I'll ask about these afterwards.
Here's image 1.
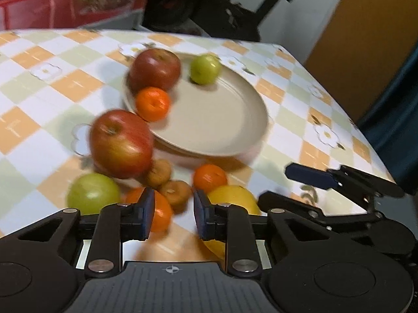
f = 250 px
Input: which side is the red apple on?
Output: left
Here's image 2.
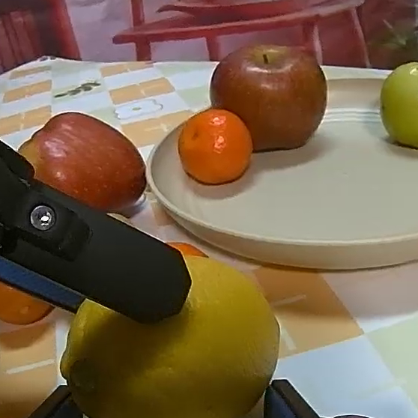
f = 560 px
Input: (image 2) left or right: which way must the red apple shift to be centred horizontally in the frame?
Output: left
